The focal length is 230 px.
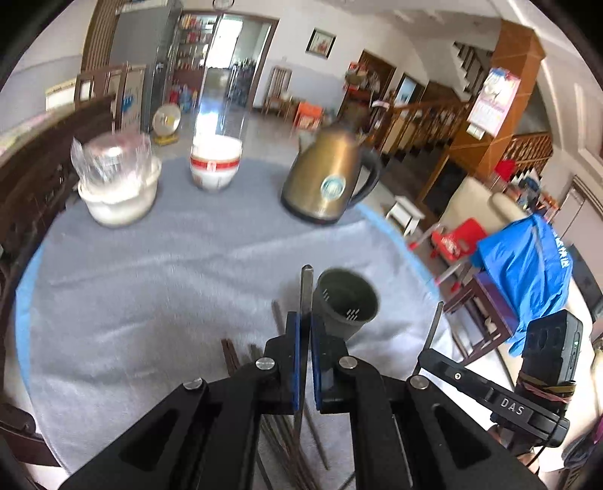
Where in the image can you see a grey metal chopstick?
(306, 290)

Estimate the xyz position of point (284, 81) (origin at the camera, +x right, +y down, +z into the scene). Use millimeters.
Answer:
(-304, -3251, 3314)

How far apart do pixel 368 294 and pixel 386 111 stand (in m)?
3.09

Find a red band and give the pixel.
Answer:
(215, 166)

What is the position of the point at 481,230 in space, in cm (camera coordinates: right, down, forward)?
(131.6, -20.6, 130.8)

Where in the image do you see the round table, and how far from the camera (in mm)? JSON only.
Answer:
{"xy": [113, 283], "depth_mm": 263}

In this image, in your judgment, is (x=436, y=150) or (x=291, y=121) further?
(x=291, y=121)

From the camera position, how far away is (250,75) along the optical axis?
3.29m

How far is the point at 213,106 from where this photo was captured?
11.078 feet

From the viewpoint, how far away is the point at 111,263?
0.28 meters

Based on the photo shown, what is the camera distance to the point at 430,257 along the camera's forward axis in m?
1.76

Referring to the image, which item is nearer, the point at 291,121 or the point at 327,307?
the point at 327,307

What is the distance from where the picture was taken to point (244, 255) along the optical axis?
38.5 centimetres

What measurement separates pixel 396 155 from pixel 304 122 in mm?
1730

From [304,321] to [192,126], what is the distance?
3263mm

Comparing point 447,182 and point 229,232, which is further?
point 447,182

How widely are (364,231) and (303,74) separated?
4.42m

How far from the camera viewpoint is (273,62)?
3039 millimetres

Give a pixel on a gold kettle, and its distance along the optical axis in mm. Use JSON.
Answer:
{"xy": [328, 177], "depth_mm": 436}

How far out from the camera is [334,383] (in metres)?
0.08

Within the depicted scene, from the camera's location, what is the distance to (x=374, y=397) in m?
0.06

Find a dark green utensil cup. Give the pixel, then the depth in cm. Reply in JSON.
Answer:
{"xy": [346, 302], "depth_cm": 29.8}
